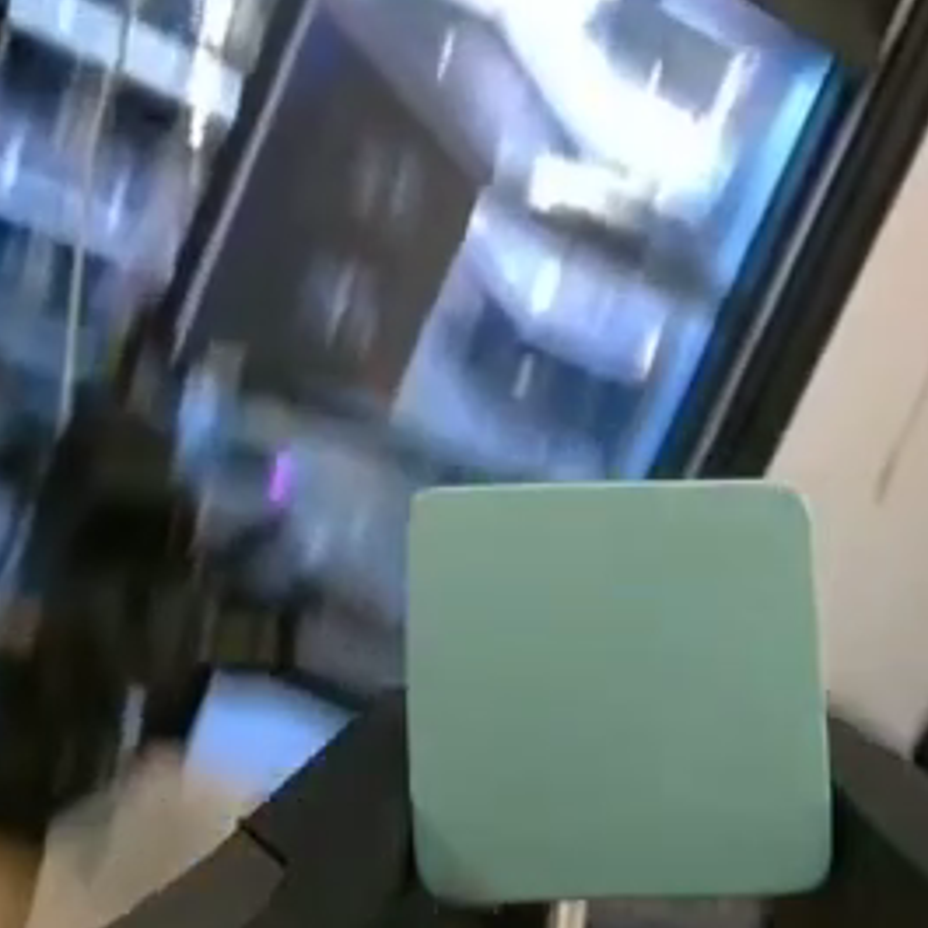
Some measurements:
Operator: Width of the teal block please.
(A) 0.030 metres
(B) 0.054 metres
Robot: (A)
Operator: Find the depth of the teal block.
(A) 0.328 metres
(B) 0.654 metres
(C) 0.165 metres
(D) 0.083 metres
Robot: (D)
